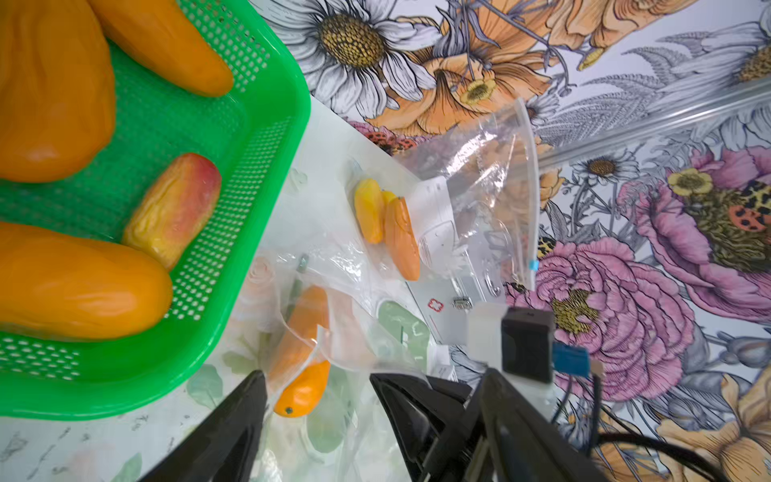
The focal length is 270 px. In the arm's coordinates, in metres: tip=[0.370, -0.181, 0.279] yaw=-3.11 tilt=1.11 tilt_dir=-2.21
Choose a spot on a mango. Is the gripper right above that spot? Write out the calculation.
Mango: pixel (172, 215)
Where the gripper would land: (185, 355)
Error right in the image ~ -0.018 m
Error up in the image ~ 0.114 m
Image right, in the arm's axes = (cos(yaw), sin(yaw)) = (cos(-3.11), sin(-3.11)) = (-1.000, -0.032)
Image up, in the arm's axes = (-sin(yaw), cos(yaw)) = (0.032, -1.000)
Move = error right * image right + error up * image up = -0.018 * (-1.000, -0.032) + 0.114 * (0.032, -1.000) = (0.022, -0.113) m
New position = tip + move = (0.370, -0.181) + (0.022, -0.113) = (0.392, -0.294) m
Length of the move = sqrt(0.022**2 + (-0.113)**2) = 0.115 m
Lined up (within 0.02 m)? 0.115 >= 0.02, so no
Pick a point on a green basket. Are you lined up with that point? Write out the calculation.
Green basket: pixel (60, 380)
Where the gripper would land: (185, 355)
Error right in the image ~ -0.062 m
Error up in the image ~ -0.009 m
Image right, in the arm's axes = (cos(yaw), sin(yaw)) = (cos(-3.11), sin(-3.11)) = (-1.000, -0.032)
Image up, in the arm's axes = (-sin(yaw), cos(yaw)) = (0.032, -1.000)
Move = error right * image right + error up * image up = -0.062 * (-1.000, -0.032) + (-0.009) * (0.032, -1.000) = (0.062, 0.011) m
New position = tip + move = (0.370, -0.181) + (0.062, 0.011) = (0.432, -0.170) m
Length of the move = sqrt(0.062**2 + 0.011**2) = 0.063 m
Lined up (within 0.02 m)? 0.063 >= 0.02, so no
